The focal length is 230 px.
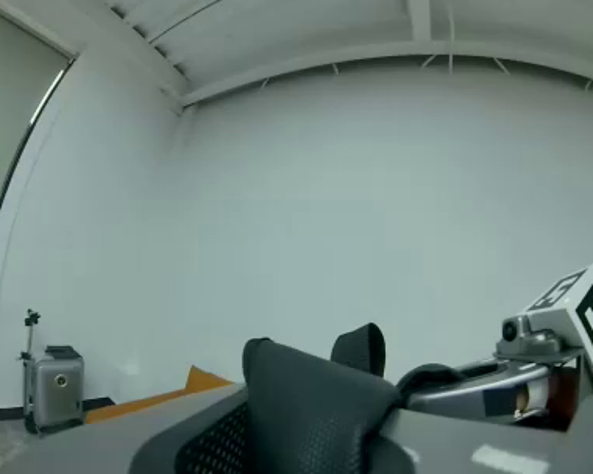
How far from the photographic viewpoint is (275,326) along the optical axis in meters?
1.171

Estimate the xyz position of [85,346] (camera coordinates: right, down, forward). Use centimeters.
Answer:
(-151.6, 75.2, 118.4)

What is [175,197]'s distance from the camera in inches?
68.56

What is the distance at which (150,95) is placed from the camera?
169.7 cm

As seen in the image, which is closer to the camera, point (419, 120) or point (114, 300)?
point (419, 120)

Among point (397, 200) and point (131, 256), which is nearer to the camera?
point (397, 200)

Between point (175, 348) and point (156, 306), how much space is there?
0.363 meters

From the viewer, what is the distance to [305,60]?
150.6cm

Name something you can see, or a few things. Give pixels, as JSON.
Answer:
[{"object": "black mesh strap", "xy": [312, 404]}]

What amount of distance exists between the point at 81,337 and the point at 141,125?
1730mm

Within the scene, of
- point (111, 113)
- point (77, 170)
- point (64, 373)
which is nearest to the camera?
point (64, 373)

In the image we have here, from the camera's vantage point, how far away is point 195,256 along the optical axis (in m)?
1.493

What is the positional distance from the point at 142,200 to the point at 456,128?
222.5 cm

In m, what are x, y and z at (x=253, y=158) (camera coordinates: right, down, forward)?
(-0.282, -0.540, 1.569)

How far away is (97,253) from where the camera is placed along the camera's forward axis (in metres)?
1.350

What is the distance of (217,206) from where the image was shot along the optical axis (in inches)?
61.00

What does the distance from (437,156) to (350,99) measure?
26.68 inches

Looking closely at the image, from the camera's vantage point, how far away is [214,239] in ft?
4.849
